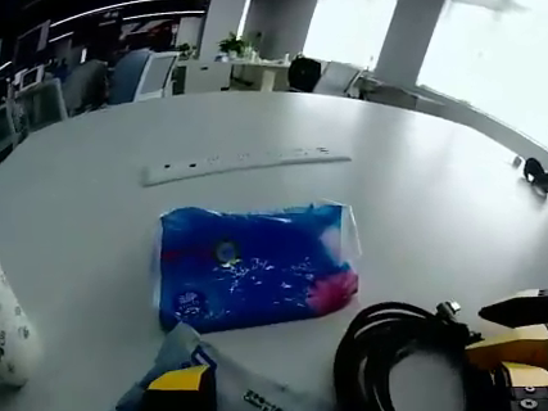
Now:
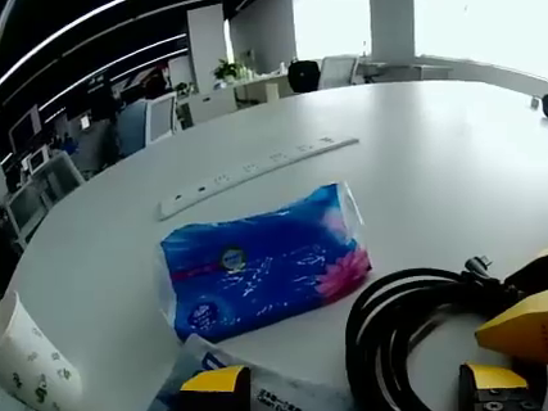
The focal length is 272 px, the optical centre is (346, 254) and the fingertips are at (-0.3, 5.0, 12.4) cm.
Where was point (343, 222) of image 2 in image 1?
[340, 244]
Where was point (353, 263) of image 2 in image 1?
[344, 285]
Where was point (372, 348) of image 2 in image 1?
[356, 366]
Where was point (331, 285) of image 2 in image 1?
[320, 300]
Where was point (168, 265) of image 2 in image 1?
[162, 242]
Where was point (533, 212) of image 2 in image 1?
[496, 267]
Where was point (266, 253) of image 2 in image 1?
[261, 255]
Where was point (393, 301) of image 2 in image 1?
[380, 326]
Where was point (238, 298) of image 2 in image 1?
[227, 293]
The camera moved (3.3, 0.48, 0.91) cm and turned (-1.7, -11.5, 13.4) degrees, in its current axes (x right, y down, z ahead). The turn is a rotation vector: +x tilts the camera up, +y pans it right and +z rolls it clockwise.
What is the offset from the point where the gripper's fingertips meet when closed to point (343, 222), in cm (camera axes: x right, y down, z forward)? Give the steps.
Same point in image 1: (340, 244)
Lens distortion: small
Without the rotation = (340, 244) rotated by (1.7, 11.5, -13.4) degrees = (391, 231)
Shift in x = 391 - 343 = 48 px
Pixels from centre = 391 - 346 = 45 px
Depth = (focal length * move right - pixels from centre * move ahead) / shift = (272 * 3.3 - 45 * 0.91) / 48 = (897.6 - 40.95) / 48 = 856.65 / 48 = 17.8 cm
Right of the camera = (x - centre x) * depth / focal length = (343 - 346) * 17.8 / 272 = -0.2 cm
Down from the camera = (y - centre y) * depth / focal length = (222 - 254) * 17.8 / 272 = -2.1 cm
Offset = (right, down, depth) - fingertips = (-0.2, -2.1, 17.8) - (-0.3, 5.0, 12.4) = (0.1, -7.1, 5.4) cm
Between the fingers? no
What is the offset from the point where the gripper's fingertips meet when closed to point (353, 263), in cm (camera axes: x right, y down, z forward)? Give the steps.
Same point in image 1: (344, 285)
Lens distortion: small
Without the rotation = (344, 285) rotated by (1.7, 11.5, -13.4) degrees = (405, 271)
Shift in x = 405 - 353 = 52 px
Pixels from centre = 405 - 346 = 59 px
Depth = (focal length * move right - pixels from centre * move ahead) / shift = (272 * 3.3 - 59 * 0.91) / 52 = (897.6 - 53.69) / 52 = 843.91 / 52 = 16.2 cm
Right of the camera = (x - centre x) * depth / focal length = (353 - 346) * 16.2 / 272 = 0.4 cm
Down from the camera = (y - centre y) * depth / focal length = (263 - 254) * 16.2 / 272 = 0.5 cm
Offset = (right, down, depth) - fingertips = (0.4, 0.5, 16.2) - (-0.3, 5.0, 12.4) = (0.7, -4.5, 3.8) cm
Between the fingers? no
